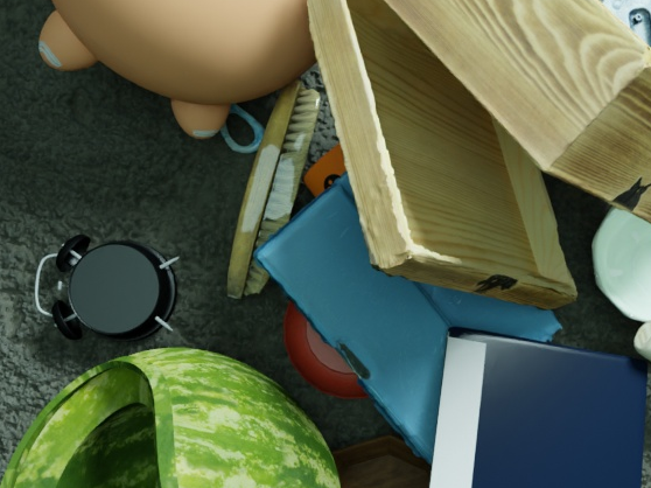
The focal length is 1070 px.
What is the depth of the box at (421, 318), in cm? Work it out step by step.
Edge pixels: (255, 255), (436, 436)
Real span across the line of sight ~ 20.7 cm
Span in the image = sqrt((436 - 255)**2 + (436 - 255)**2) = 256 px
Distance = focal length * real span / span in the image = 1070 * 20.7 / 256 = 86.5 cm
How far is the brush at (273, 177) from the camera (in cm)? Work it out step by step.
Edge pixels: (304, 86), (237, 298)
Real span across the line of sight ~ 19.1 cm
Span in the image = sqrt((304 - 237)**2 + (298 - 86)**2) = 222 px
Distance = focal length * real span / span in the image = 1070 * 19.1 / 222 = 92.1 cm
